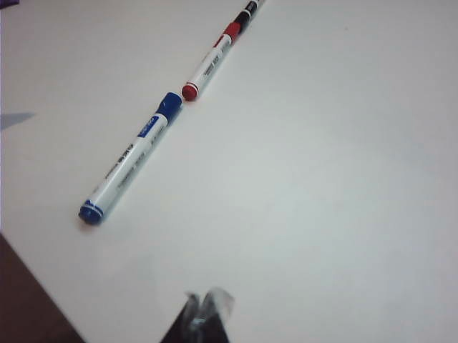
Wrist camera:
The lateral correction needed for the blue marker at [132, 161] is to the left.
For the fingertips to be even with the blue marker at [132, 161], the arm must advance 162 millimetres.
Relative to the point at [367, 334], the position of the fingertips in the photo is higher.
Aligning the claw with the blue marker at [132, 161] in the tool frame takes 75 millimetres left and 48 millimetres down.
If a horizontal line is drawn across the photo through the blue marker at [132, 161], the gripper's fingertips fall below it.
